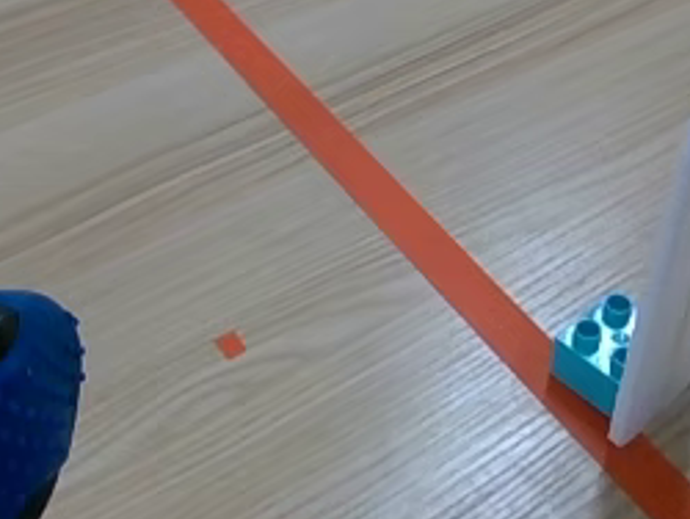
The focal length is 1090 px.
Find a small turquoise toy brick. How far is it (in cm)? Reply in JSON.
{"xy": [592, 349], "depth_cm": 35.7}
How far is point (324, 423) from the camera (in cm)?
35.7
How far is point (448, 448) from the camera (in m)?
0.352
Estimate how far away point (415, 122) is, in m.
0.451
